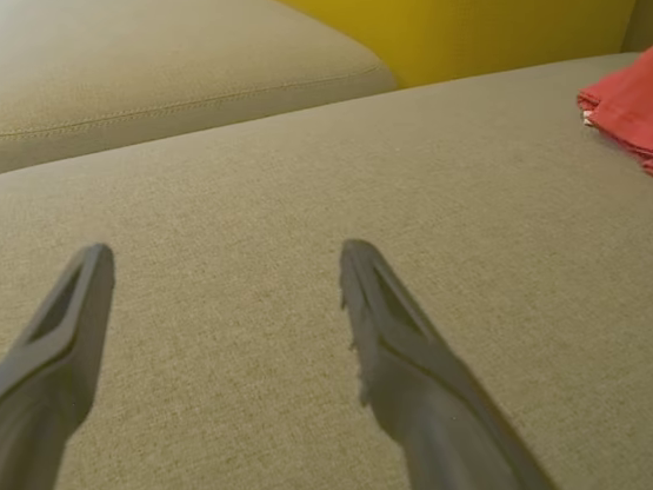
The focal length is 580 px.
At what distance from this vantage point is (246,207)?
1.125 feet

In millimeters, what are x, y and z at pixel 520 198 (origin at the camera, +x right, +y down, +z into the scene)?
(113, -28, 364)

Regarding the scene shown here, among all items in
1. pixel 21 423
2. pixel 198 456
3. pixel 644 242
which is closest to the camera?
pixel 21 423

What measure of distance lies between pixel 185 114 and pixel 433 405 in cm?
58.9

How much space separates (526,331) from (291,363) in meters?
0.107

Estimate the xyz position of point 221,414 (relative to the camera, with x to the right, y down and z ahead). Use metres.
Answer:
(-0.041, 0.066, 0.225)

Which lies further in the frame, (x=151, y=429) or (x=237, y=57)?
(x=237, y=57)

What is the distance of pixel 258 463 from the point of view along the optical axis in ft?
0.694

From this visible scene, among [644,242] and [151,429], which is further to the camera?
[644,242]

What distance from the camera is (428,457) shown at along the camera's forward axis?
7.4cm

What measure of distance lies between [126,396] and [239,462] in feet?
0.179

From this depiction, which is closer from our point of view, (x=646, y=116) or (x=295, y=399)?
(x=295, y=399)

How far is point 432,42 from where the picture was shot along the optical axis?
2.448 feet

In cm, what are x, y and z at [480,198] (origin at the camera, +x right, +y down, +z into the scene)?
(9.0, -2.8, 36.1)

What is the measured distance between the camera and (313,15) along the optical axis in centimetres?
97.5

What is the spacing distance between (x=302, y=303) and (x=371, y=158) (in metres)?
0.158

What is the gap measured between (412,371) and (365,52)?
0.744 metres

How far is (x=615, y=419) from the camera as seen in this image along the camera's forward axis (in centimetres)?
24.5

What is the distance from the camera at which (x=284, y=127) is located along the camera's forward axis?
17.96 inches

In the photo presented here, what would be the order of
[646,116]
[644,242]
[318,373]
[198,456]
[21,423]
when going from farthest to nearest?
[646,116], [644,242], [318,373], [198,456], [21,423]

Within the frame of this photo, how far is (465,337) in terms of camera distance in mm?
269

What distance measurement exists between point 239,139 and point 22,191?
0.543 ft

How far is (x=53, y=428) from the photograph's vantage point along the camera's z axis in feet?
0.230
